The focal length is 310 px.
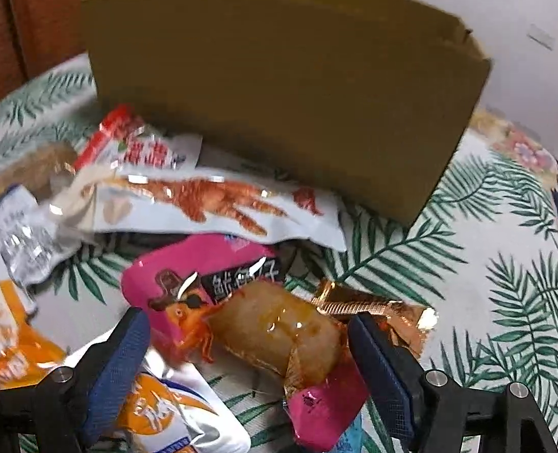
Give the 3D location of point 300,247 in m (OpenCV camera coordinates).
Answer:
(0.012, 0.012, 0.183)

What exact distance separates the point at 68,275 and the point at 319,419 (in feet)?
0.502

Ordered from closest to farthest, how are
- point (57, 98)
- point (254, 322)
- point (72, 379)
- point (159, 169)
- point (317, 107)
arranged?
point (72, 379)
point (254, 322)
point (317, 107)
point (159, 169)
point (57, 98)

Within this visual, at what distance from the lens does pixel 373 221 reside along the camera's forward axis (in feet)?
0.663

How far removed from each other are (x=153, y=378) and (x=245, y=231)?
84 millimetres

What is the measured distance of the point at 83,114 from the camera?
0.855 feet

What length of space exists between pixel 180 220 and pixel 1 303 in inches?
4.35

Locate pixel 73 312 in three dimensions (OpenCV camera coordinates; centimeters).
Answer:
(-11.0, 4.7, 13.8)

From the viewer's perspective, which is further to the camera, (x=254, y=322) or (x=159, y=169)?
(x=159, y=169)

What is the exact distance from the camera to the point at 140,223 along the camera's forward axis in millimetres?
155

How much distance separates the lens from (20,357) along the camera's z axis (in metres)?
0.102

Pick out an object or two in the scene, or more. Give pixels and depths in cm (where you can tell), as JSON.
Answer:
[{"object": "white chicken-feet packet", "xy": [217, 201], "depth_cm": 16.8}, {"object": "clear-wrapped brown snack", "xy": [277, 334]}, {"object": "pink packet", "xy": [196, 268], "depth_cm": 13.4}, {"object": "white-orange pouch", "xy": [175, 429], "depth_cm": 10.4}]

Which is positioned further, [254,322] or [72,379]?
[254,322]

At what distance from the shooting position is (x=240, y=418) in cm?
12.0

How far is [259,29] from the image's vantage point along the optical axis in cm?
14.6

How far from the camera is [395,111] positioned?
149 mm

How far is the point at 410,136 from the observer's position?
0.506 ft

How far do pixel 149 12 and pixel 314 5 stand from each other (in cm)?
11.5
